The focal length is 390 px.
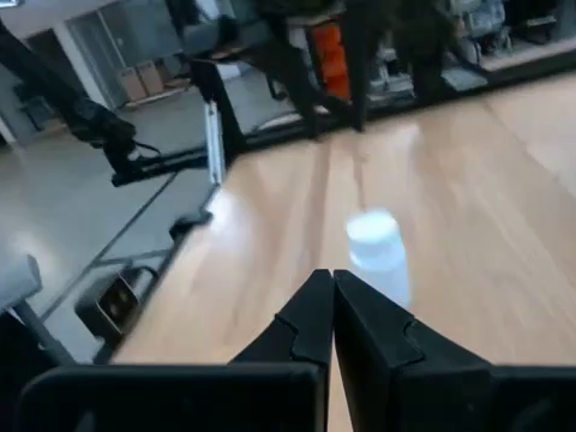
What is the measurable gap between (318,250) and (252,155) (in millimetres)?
351

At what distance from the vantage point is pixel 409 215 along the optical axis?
392 millimetres

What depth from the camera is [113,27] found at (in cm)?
420.3

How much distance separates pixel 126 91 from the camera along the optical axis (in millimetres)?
4488

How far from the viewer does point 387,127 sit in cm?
61.2

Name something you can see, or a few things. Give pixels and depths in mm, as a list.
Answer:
- lone bottle (376, 252): 264 mm

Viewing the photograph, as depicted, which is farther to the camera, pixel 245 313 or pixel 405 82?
pixel 405 82

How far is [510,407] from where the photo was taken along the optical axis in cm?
3.5

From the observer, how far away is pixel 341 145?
0.607m

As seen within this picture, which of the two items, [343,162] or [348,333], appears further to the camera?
[343,162]

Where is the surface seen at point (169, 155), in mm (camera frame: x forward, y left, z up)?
(777, 235, 121)

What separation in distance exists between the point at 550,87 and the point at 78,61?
190.23 inches

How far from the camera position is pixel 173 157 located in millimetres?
766

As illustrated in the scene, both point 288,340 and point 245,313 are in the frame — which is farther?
point 245,313

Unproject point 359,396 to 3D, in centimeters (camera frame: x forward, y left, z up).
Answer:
(7.8, -1.4, -3.6)

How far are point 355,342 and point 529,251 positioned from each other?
28.5 cm

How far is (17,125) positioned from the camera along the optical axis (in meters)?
4.434

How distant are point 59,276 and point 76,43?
305.7 centimetres
